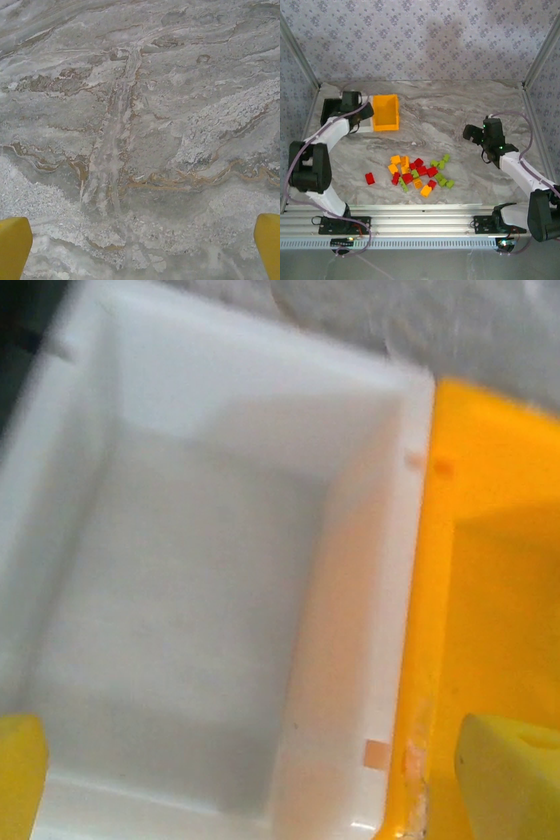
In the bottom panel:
fingertips to the white box @ <210, 560> along approach axis (centimetres): 13.1
L/R of the white box @ <210, 560> w.r.t. gripper: left
